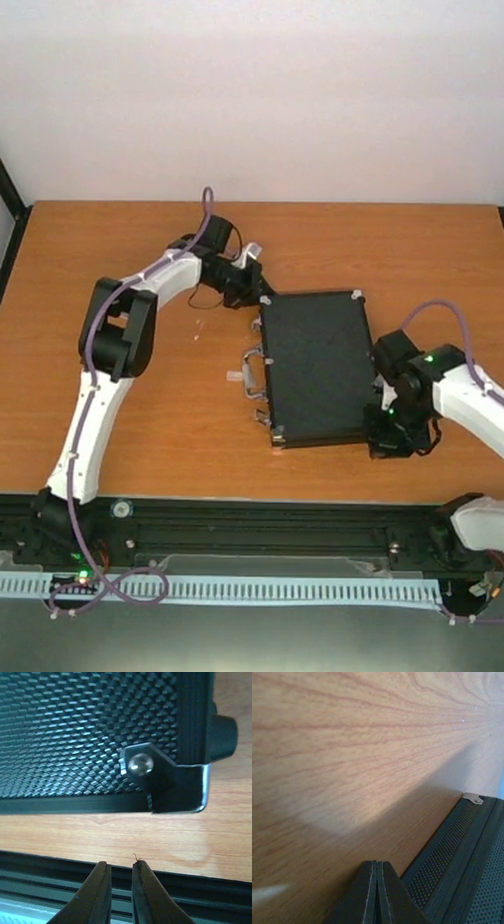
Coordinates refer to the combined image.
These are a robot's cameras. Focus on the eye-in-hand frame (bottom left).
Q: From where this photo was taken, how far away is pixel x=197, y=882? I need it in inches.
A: About 6.5 in.
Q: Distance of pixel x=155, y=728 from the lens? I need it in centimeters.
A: About 5.9 cm.
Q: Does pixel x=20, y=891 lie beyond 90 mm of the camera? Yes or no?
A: Yes.
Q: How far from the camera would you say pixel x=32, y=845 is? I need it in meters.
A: About 0.182 m.
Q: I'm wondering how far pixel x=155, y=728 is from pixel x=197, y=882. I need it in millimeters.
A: About 147 mm.
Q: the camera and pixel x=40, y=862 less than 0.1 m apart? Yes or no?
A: No.
